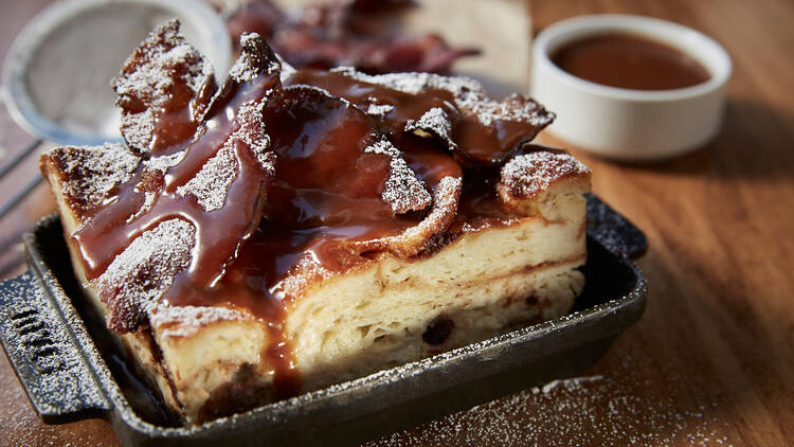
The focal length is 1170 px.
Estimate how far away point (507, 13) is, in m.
0.475
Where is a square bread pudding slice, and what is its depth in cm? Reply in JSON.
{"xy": [312, 224], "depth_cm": 26.1}
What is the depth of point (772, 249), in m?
0.348
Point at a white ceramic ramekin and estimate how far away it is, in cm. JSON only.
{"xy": [627, 106], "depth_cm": 37.1}
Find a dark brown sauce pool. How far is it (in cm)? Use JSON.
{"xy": [630, 64], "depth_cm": 39.9}
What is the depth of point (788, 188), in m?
0.379
